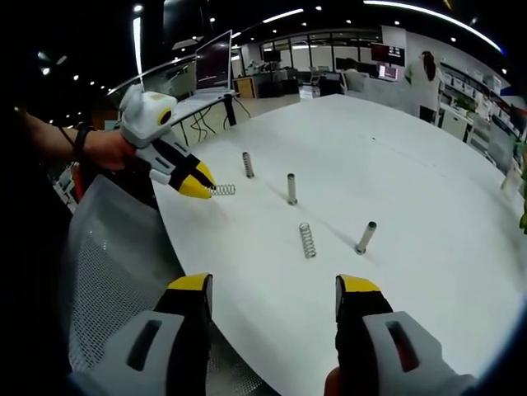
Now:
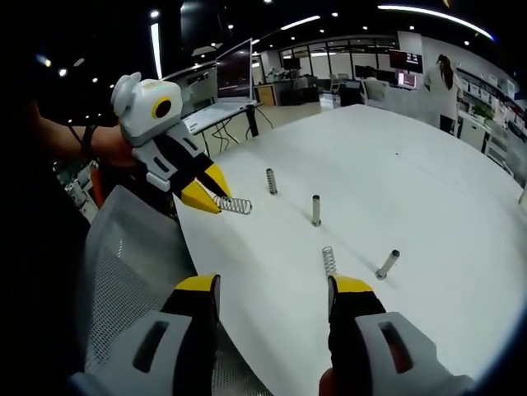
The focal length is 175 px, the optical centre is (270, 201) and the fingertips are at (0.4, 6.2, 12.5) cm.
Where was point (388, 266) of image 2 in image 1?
[366, 240]
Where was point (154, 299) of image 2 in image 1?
[136, 285]
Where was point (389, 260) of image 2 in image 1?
[367, 233]
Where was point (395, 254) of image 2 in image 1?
[372, 226]
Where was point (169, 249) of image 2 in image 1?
[149, 236]
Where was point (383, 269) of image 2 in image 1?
[361, 243]
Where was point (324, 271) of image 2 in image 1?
[302, 247]
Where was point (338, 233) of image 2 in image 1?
[314, 210]
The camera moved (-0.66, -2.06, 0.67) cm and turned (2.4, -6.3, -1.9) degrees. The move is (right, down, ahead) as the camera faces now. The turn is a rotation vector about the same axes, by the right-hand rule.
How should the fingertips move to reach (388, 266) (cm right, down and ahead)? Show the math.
In image 1: (366, 240)
Lens distortion: too large to triangulate
Estimated depth ~ 17.2 cm
Right of the camera ~ 14.8 cm
Down from the camera ~ 8.2 cm
From the fingertips = (right, down, depth) - fingertips = (14.8, 8.2, 17.2) - (0.4, 6.2, 12.5) = (14.4, 2.0, 4.7) cm
Would closing now pinch that exact spot? no
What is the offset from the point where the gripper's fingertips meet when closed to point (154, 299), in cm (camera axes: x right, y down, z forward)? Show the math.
In image 1: (136, 285)
Lens distortion: too large to triangulate
Estimated depth ~ 19.5 cm
Right of the camera ~ -17.9 cm
Down from the camera ~ 15.1 cm
From the fingertips = (right, down, depth) - fingertips = (-17.9, 15.1, 19.5) - (0.4, 6.2, 12.5) = (-18.3, 8.9, 7.0) cm
Would closing now pinch that exact spot? no
